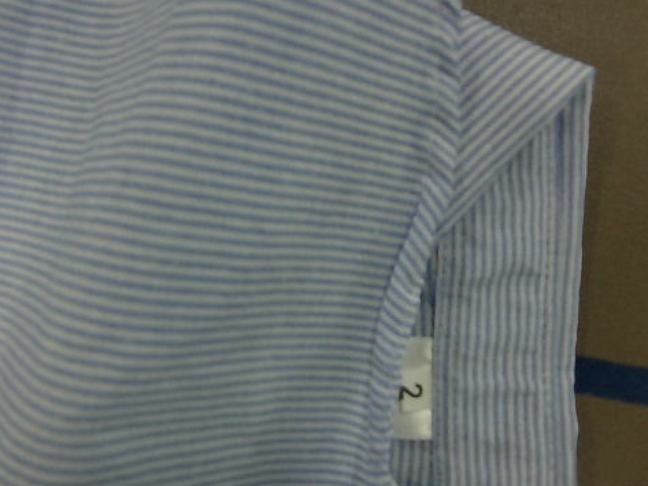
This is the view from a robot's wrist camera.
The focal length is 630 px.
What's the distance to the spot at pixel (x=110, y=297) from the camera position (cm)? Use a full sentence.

The spot at pixel (x=110, y=297) lies at roughly 12 centimetres from the camera.

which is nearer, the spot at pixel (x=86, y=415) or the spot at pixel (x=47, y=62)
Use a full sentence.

Weighing the spot at pixel (x=86, y=415) against the spot at pixel (x=47, y=62) for camera distance, the nearer is the spot at pixel (x=86, y=415).

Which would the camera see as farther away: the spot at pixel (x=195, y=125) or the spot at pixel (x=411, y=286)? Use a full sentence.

Between the spot at pixel (x=195, y=125) and the spot at pixel (x=411, y=286), the greater distance from the camera belongs to the spot at pixel (x=411, y=286).

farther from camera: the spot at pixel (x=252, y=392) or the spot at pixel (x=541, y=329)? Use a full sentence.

Between the spot at pixel (x=252, y=392) and the spot at pixel (x=541, y=329), the object deeper in the scene is the spot at pixel (x=541, y=329).

